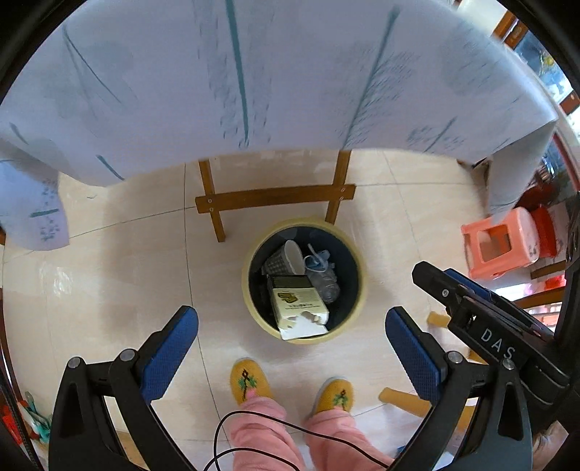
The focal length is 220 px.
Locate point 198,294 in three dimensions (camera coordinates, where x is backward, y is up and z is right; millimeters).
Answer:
(-608, -143, -267)

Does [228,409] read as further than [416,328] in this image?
Yes

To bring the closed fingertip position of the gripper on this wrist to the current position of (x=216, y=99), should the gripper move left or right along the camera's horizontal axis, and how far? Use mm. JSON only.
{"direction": "left", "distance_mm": 48}

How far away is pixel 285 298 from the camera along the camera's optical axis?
0.413 meters

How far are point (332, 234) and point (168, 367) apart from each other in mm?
404

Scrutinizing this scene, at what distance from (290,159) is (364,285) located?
54.1cm

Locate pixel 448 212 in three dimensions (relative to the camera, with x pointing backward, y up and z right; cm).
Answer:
(-79.5, 14.4, 70.3)

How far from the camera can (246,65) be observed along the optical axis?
97 mm

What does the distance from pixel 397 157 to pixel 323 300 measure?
0.731 meters

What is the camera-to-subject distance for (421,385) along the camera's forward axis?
0.208ft

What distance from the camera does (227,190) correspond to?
70.3 cm

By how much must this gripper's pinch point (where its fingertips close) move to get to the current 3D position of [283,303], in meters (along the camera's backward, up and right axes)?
(-0.270, -0.071, -0.010)

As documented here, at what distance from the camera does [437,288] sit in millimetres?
119

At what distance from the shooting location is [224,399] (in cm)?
53.1

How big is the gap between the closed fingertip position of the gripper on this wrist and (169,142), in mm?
152

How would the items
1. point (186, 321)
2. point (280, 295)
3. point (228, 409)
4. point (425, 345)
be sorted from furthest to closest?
point (228, 409)
point (280, 295)
point (186, 321)
point (425, 345)

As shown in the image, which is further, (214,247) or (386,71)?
(214,247)

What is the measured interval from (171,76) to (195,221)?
615 millimetres

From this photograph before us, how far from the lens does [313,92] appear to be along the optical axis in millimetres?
125

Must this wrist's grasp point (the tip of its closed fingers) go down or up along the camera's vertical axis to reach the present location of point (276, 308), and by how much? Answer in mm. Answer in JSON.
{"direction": "down", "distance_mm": 81}

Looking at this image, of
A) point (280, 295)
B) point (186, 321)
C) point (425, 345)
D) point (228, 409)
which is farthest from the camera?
point (228, 409)

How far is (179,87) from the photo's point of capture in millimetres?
101

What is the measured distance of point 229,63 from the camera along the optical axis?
0.093 metres

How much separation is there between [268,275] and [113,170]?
0.367 m

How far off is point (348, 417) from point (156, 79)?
0.714 metres

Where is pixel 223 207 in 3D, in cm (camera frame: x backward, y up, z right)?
(-53.3, 9.4, -16.2)
